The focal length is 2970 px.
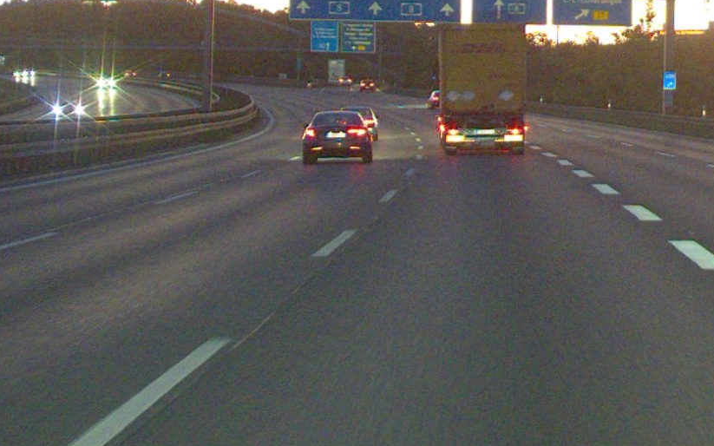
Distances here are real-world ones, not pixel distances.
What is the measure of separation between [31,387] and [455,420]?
9.50 feet

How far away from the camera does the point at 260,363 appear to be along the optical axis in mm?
17254

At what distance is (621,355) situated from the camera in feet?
57.7

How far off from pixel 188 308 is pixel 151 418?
7.54 meters

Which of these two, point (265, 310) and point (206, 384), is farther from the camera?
point (265, 310)

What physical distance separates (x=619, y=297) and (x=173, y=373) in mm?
6716

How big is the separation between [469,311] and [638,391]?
6116mm

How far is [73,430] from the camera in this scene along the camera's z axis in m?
13.8

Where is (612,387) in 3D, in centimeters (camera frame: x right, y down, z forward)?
(134, 86, 1561)

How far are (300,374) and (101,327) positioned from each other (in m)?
3.68

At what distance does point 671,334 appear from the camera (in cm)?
1907

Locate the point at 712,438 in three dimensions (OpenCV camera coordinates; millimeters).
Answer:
(1592, 962, 13292)

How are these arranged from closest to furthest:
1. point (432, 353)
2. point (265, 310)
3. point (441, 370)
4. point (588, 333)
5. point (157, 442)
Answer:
point (157, 442) → point (441, 370) → point (432, 353) → point (588, 333) → point (265, 310)

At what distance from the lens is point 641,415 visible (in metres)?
14.3

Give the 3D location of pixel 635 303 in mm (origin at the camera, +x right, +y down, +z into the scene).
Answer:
(2072, 593, 22092)

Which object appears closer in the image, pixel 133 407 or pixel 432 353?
pixel 133 407

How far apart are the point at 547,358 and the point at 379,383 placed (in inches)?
61.3

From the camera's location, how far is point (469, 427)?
13756 mm

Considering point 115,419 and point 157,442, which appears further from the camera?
point 115,419

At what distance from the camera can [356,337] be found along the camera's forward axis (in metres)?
18.9

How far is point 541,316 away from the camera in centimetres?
2060

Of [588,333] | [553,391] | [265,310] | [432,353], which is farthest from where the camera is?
[265,310]

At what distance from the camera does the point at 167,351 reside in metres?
18.1
